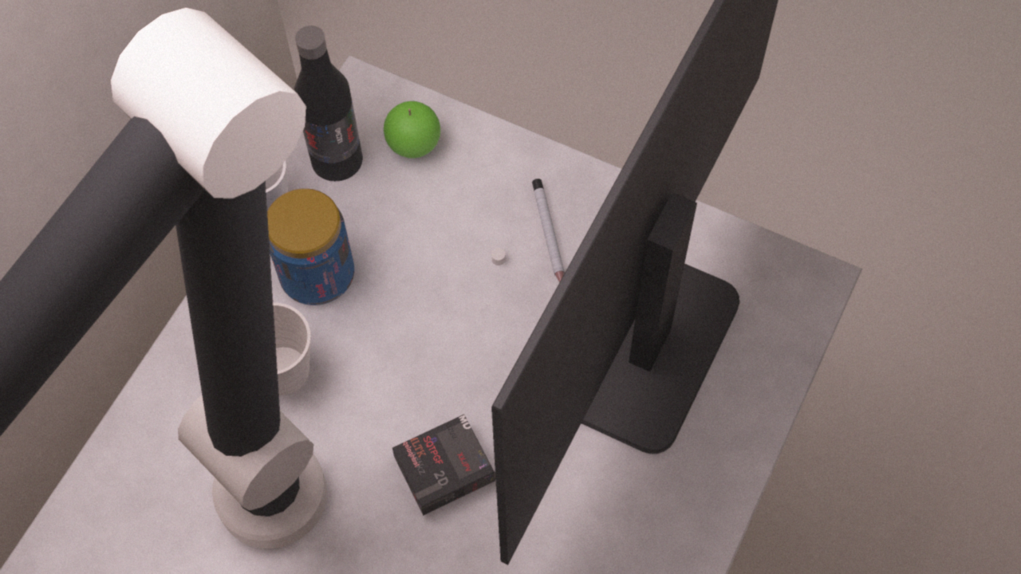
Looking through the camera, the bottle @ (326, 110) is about one hundred fifty-two centimetres away.
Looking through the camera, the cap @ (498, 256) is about one hundred fifty-eight centimetres away.
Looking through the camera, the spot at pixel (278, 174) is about one hundred fifty-eight centimetres away.
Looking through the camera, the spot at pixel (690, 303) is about one hundred fifty-five centimetres away.
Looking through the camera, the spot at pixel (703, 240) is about one hundred sixty centimetres away.
